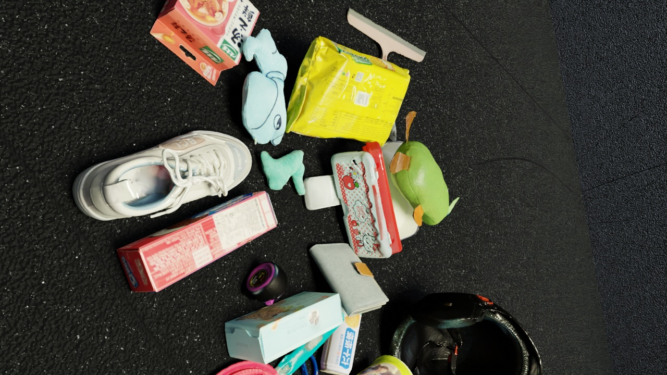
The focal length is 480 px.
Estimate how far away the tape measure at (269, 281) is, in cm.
68.6
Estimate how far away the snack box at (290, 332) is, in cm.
69.8
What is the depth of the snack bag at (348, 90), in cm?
81.6
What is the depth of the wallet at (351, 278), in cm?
80.4
